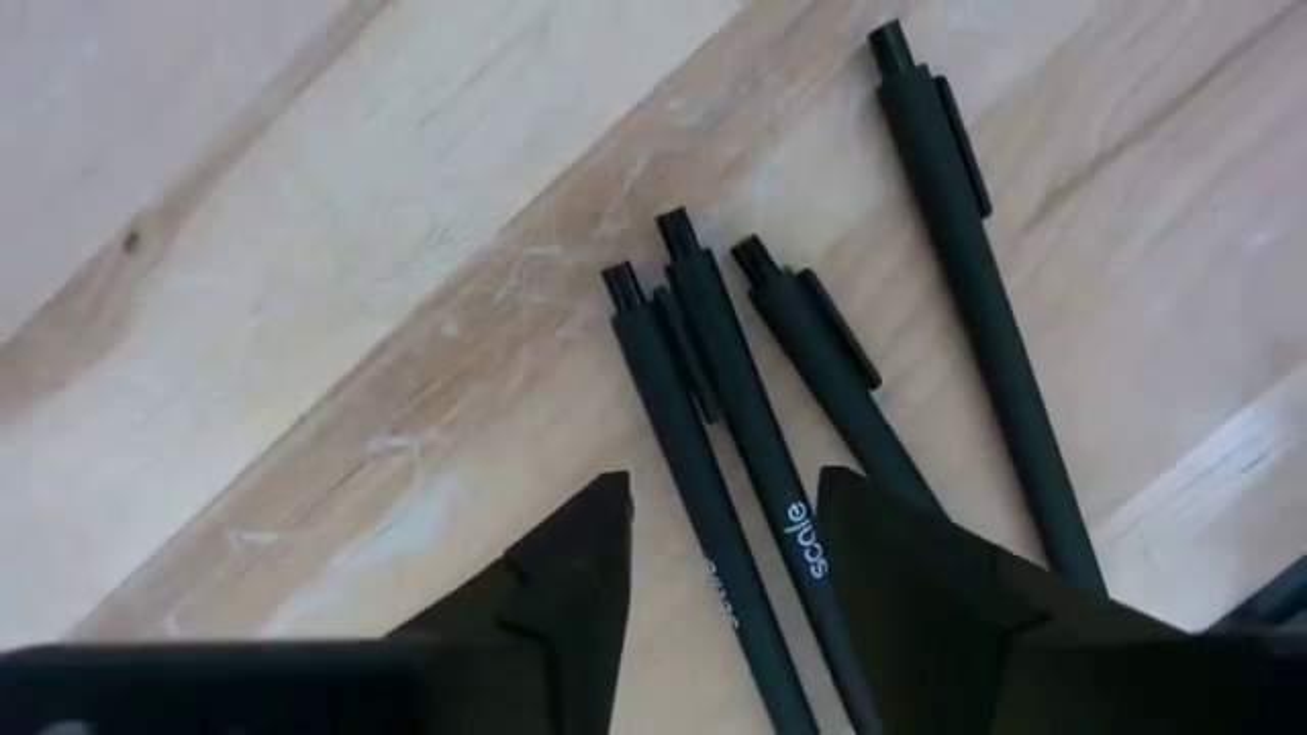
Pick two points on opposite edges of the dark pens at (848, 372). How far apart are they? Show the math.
Physical size ≈ 1.4 cm
Opposite edges: (814, 395), (869, 359)
Apparent size = √((869 - 814)² + (395 - 359)²) = 66 px
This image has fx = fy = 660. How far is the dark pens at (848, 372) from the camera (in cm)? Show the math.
Depth = focal length × physical size / apparent size = 660 × 1.4 / 66 = 14.0 cm
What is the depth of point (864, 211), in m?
0.137
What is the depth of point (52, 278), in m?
0.126
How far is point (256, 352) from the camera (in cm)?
13.2
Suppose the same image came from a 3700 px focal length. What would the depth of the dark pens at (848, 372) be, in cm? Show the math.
Depth = focal length × physical size / apparent size = 3700 × 1.4 / 66 = 78.5 cm
